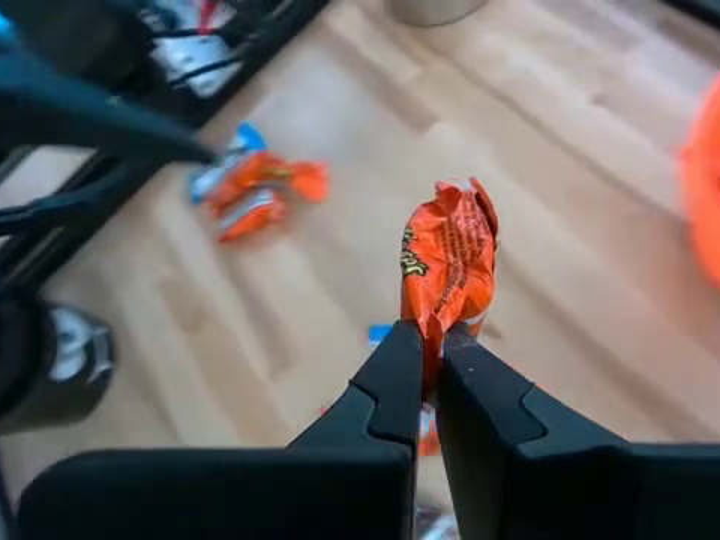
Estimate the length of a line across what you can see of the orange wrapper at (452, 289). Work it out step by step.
Real span ≈ 2.2 cm
Edge pixels: (402, 289), (494, 289)
Apparent span = 494 − 402 = 92 px
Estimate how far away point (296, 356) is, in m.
0.41
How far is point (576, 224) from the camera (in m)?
0.36
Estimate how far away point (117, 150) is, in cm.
13.6
